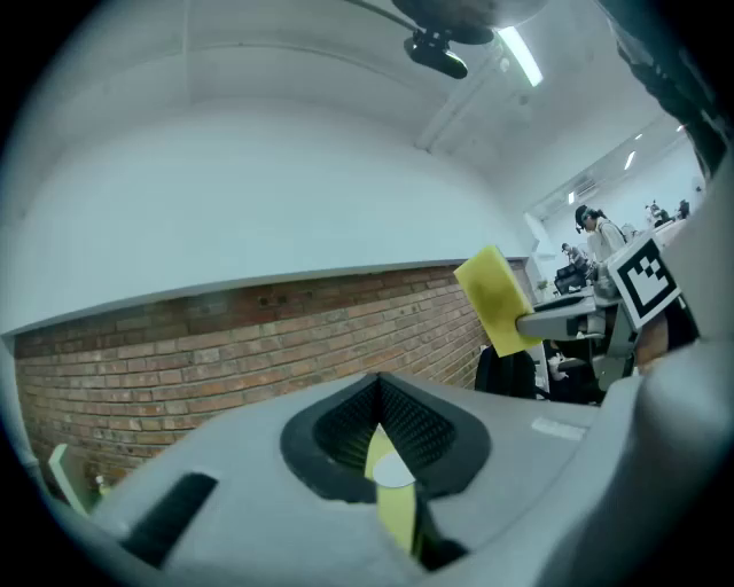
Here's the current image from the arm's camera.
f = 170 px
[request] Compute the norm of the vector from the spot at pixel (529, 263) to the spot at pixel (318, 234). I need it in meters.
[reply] About 2.938 m.
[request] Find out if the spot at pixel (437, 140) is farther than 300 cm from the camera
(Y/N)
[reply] N.
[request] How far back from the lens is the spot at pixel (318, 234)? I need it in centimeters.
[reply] About 67.7 cm.
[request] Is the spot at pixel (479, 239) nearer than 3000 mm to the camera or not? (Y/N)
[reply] Y.
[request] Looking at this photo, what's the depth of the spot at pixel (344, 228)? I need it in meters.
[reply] About 0.741 m.
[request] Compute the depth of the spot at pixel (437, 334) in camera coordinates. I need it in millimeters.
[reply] About 959 mm.
